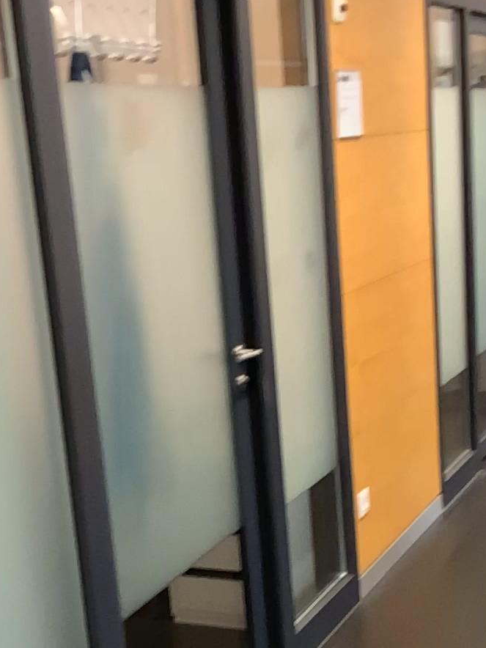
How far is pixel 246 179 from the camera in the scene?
3344 mm

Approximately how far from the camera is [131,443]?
2.84 metres

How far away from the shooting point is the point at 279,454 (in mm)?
3517

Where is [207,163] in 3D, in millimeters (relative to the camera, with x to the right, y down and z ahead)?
(-95, -430, 3213)

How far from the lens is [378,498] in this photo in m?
4.37

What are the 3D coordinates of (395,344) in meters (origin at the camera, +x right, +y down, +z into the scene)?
(0.56, 0.08, 4.35)

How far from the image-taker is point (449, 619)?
384cm

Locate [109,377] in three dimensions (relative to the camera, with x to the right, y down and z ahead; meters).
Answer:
(-0.31, 0.13, 2.75)

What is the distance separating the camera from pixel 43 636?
97.8 inches

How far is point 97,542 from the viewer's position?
99.6 inches

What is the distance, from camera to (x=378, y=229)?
14.3 ft

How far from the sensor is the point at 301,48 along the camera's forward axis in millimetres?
3755

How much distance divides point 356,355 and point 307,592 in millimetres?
971

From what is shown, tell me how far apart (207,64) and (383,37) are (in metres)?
1.43
